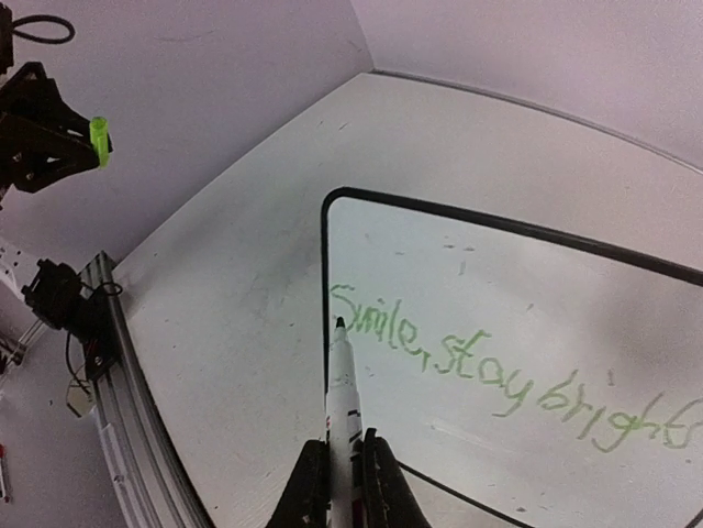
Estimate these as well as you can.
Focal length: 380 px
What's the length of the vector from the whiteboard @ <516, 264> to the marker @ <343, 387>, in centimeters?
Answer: approx. 10.7 cm
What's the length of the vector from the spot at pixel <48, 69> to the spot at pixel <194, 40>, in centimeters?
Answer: approx. 28.1 cm
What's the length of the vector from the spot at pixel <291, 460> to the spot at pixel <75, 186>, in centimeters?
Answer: approx. 61.4 cm
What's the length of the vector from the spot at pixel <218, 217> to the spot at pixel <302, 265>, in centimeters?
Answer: approx. 23.6 cm
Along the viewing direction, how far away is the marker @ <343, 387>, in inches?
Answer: approx. 4.1 in
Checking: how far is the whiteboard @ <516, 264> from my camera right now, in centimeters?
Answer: approx. 16.5 cm
